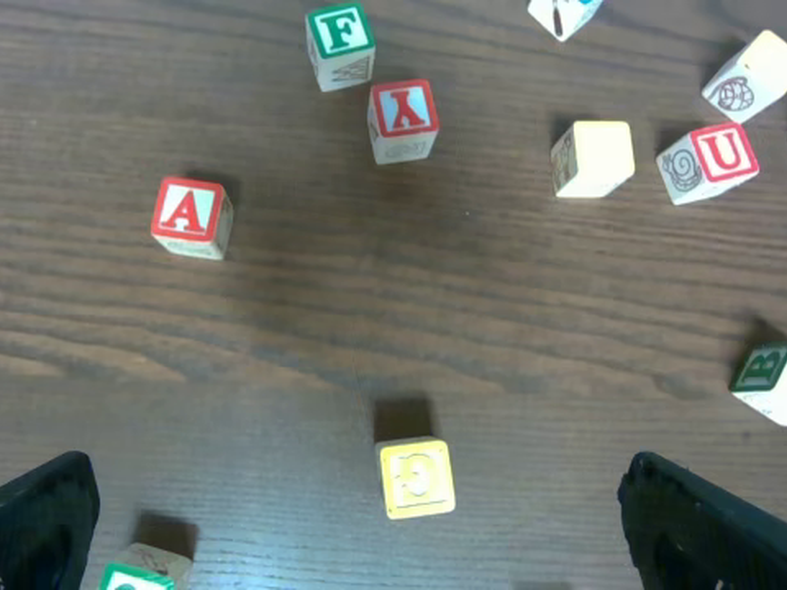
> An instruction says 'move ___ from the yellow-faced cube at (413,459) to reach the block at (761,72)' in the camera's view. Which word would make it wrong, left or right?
left
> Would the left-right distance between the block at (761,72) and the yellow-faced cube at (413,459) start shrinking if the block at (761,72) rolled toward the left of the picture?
yes
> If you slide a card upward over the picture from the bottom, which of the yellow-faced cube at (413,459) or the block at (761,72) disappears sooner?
the yellow-faced cube
